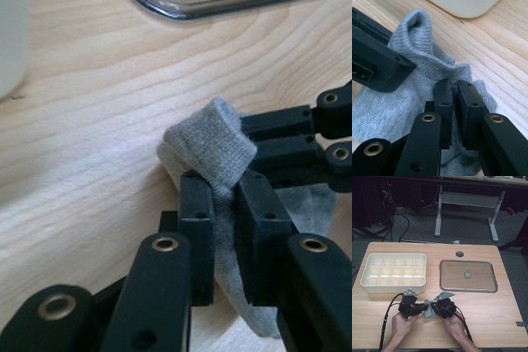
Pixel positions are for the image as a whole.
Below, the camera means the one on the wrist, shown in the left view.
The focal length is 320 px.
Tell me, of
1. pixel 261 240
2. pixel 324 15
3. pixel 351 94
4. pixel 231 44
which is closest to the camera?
pixel 261 240

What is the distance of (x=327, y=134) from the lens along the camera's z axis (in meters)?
0.12

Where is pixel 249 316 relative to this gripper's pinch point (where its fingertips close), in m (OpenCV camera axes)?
(0.008, 0.034, -0.019)

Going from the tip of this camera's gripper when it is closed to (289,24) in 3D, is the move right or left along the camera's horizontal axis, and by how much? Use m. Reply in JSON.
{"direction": "right", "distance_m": 0.072}

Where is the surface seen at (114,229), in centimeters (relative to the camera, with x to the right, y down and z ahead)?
(-2.4, 2.1, 12.7)

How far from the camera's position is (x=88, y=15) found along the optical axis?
0.561 feet

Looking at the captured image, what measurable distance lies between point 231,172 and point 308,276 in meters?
0.04

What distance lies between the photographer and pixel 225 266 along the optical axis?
9.5 cm

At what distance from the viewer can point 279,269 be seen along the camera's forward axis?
73mm

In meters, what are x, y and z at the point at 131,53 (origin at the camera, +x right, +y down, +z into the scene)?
(-0.023, -0.065, 0.169)

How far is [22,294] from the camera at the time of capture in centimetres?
10.7

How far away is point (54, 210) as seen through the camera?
4.82 inches

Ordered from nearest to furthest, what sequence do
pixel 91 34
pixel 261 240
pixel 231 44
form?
pixel 261 240 < pixel 91 34 < pixel 231 44

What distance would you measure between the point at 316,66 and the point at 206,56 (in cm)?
9.0

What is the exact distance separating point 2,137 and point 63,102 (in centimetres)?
3.0

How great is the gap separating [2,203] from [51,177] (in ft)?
0.06

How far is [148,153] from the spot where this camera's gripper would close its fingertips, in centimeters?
4.7

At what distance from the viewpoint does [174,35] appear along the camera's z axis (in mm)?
186

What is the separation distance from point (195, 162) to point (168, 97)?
0.07 meters

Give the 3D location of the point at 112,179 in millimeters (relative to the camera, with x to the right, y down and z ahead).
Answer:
(-27, 2, 135)

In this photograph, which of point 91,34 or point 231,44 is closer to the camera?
point 91,34

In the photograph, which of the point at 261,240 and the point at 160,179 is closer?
the point at 261,240

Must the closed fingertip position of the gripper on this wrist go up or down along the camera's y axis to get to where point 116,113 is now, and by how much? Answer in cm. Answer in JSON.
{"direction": "up", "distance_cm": 3.7}

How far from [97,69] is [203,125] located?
82 millimetres

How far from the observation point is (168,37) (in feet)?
0.60

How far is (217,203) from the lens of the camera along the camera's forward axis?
3.81 inches

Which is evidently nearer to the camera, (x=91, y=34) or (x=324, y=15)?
(x=91, y=34)
